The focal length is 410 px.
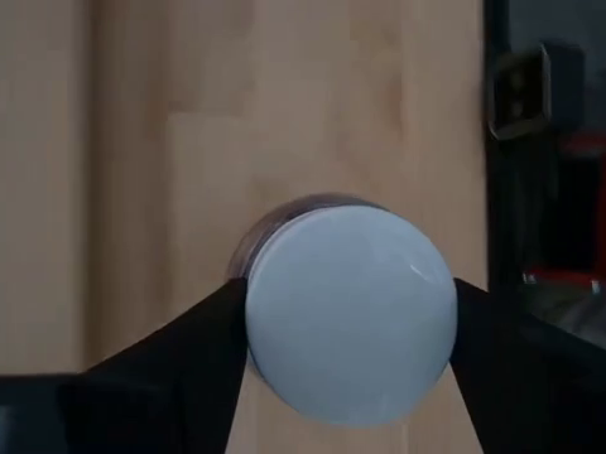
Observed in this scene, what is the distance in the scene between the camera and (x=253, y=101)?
0.241 metres

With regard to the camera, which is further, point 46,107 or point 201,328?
point 46,107

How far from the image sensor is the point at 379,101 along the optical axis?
10.08 inches

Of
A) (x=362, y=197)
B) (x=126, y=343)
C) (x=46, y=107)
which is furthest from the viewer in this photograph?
(x=362, y=197)

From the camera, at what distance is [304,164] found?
0.246 metres

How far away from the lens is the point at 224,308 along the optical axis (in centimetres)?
8.5

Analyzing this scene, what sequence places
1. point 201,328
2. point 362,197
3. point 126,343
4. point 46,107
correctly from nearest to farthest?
1. point 201,328
2. point 46,107
3. point 126,343
4. point 362,197

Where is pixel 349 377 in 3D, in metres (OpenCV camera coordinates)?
(0.011, 0.035, 0.094)

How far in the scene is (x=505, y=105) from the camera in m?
0.247

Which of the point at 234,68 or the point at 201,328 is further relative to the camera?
the point at 234,68

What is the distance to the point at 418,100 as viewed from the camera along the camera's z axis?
0.261m

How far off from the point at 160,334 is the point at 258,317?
0.025 meters

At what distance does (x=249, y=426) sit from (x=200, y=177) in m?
0.148

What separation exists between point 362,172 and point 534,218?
0.115 m

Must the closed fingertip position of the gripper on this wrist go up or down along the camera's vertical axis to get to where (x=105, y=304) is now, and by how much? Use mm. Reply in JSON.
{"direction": "down", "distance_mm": 22}

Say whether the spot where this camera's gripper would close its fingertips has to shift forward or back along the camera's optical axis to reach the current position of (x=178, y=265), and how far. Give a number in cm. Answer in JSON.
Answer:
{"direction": "forward", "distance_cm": 12.2}

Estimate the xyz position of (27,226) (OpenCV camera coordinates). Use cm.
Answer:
(-11.8, 0.0, 17.6)

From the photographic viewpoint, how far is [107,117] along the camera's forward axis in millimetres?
225

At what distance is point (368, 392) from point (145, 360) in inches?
2.12

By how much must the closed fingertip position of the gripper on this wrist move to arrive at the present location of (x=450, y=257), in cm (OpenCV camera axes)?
(8.3, 0.0, 15.5)

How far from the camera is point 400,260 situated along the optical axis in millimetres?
97

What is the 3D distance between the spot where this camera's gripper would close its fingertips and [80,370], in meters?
0.137

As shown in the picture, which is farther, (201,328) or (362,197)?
(362,197)

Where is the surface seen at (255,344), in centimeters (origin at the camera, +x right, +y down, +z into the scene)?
(-1.1, 2.7, 9.2)

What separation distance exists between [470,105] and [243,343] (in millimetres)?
240

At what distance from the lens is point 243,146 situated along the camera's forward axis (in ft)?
0.785

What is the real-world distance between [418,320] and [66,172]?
0.162m
